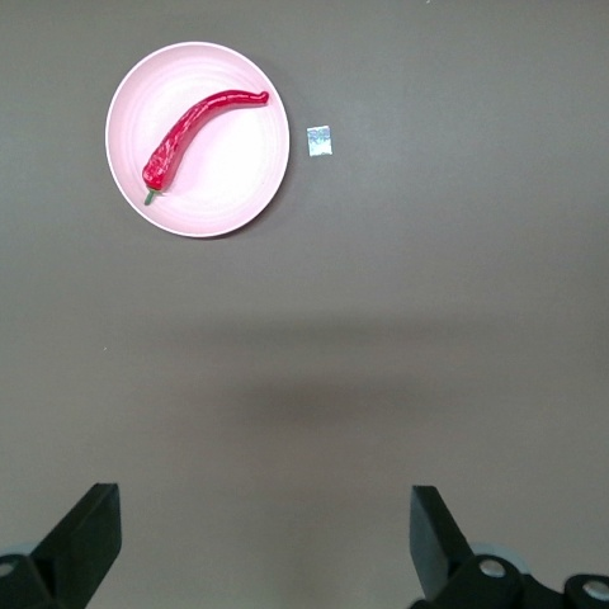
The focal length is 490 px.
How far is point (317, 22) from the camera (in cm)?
50.8
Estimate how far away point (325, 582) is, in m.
0.620
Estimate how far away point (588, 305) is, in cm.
53.3
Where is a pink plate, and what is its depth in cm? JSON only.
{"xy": [231, 171], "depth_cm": 53.9}
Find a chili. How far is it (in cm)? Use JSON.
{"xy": [157, 174], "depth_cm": 52.4}
